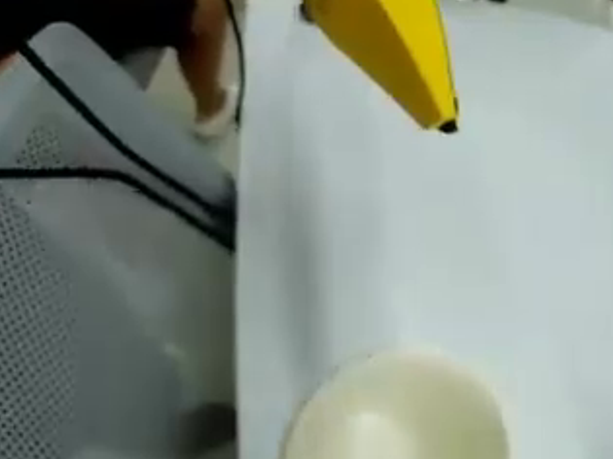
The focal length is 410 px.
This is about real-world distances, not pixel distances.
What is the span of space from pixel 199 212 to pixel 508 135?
0.258 metres

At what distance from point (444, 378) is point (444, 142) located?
0.755 ft

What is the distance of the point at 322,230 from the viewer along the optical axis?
26.8cm

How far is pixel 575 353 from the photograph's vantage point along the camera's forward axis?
21.9 cm

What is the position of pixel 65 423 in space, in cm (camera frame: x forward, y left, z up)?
(14.4, 10.6, -8.2)

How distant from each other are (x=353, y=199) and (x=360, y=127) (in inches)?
2.83

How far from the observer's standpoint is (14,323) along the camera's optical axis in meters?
0.136

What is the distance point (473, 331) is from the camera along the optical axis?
22.9 centimetres

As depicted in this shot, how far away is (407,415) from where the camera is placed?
0.126m

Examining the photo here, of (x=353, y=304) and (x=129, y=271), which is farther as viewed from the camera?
(x=353, y=304)

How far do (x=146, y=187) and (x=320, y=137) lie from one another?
146mm

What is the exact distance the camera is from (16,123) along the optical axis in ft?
0.485

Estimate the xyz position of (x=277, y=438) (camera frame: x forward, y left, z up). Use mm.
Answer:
(199, 15, -110)

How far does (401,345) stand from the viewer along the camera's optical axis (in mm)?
226

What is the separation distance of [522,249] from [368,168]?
12.4 centimetres

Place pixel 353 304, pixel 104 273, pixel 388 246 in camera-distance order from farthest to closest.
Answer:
pixel 388 246 → pixel 353 304 → pixel 104 273

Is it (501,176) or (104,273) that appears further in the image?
(501,176)

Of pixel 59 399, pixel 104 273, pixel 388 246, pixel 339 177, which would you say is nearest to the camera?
pixel 59 399

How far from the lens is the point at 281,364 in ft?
0.728

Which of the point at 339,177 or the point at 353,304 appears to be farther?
the point at 339,177

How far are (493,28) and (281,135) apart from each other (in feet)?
1.040

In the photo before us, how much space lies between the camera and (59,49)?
0.169 metres

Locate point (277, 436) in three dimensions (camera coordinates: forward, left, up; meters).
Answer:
(0.200, 0.015, -0.110)
